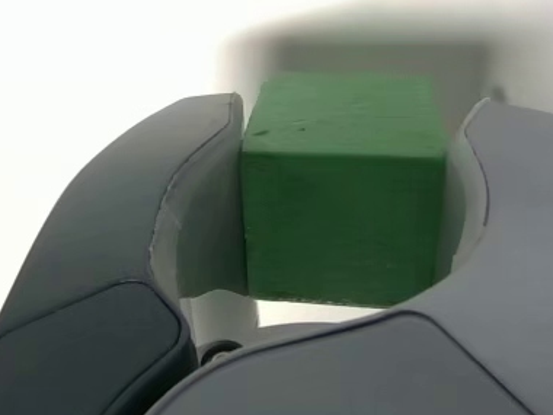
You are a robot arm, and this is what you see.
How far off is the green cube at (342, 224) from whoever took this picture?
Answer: 11.1 cm.
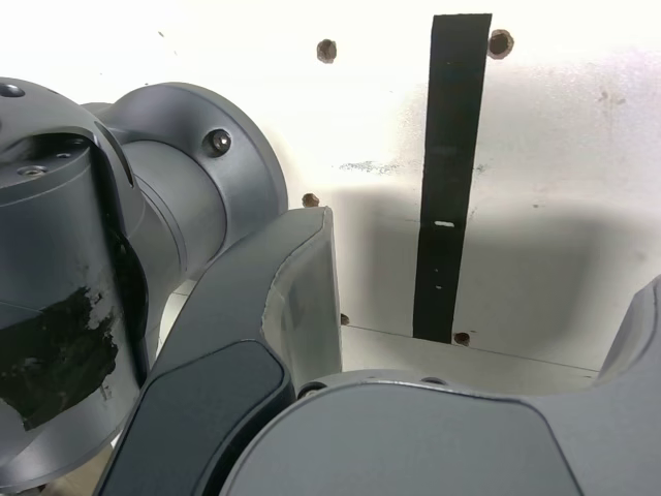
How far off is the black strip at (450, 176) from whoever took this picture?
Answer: 16.7 cm.
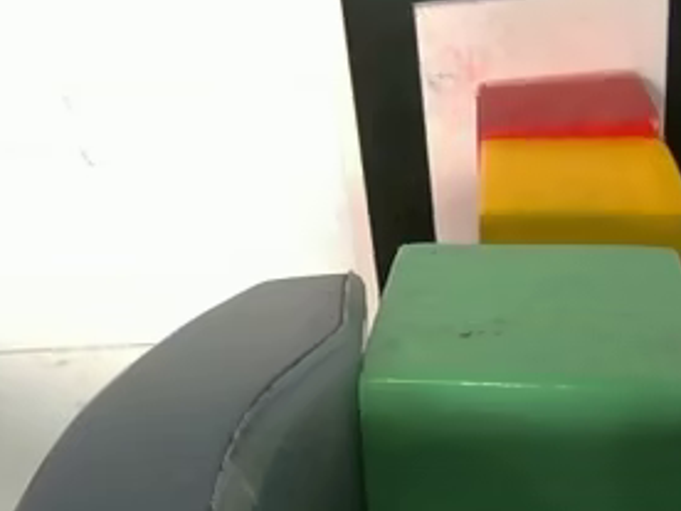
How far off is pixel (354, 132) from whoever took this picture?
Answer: 26.3 cm.
